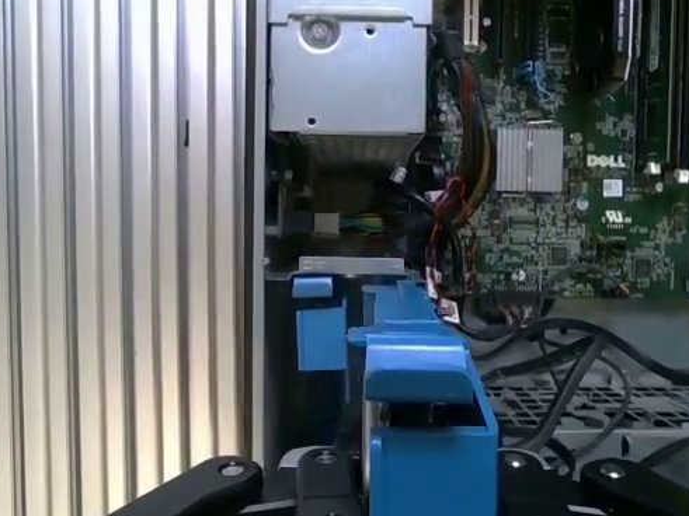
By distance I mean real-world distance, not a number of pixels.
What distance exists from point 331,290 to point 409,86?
0.090 meters

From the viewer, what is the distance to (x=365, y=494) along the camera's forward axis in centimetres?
10.0

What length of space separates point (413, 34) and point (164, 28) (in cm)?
22.5

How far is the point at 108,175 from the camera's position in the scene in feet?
1.245

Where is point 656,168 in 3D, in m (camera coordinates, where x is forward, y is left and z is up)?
(0.352, -0.202, 0.058)

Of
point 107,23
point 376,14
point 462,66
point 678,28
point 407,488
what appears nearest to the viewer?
point 407,488

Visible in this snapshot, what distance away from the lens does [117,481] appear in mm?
386

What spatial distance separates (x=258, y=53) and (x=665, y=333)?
341 mm

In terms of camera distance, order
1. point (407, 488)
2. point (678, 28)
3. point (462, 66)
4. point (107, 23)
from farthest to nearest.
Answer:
point (107, 23)
point (678, 28)
point (462, 66)
point (407, 488)

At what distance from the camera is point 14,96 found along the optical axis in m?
0.375

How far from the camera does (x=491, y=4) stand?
1.186 ft

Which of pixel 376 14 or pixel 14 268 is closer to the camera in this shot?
pixel 376 14

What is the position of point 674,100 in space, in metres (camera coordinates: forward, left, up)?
(0.351, -0.214, 0.102)

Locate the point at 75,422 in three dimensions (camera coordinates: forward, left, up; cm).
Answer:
(38.4, 18.5, -11.3)

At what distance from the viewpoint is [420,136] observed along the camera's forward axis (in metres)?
0.229

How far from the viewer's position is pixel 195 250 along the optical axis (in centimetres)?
38.4

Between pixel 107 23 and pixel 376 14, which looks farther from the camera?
pixel 107 23

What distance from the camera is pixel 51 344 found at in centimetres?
38.2

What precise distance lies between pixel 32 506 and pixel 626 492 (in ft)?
1.353

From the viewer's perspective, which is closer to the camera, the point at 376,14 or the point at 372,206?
the point at 376,14

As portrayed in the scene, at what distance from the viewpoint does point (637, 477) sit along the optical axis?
0.325 feet

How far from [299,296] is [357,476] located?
130 mm

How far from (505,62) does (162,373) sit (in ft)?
1.029
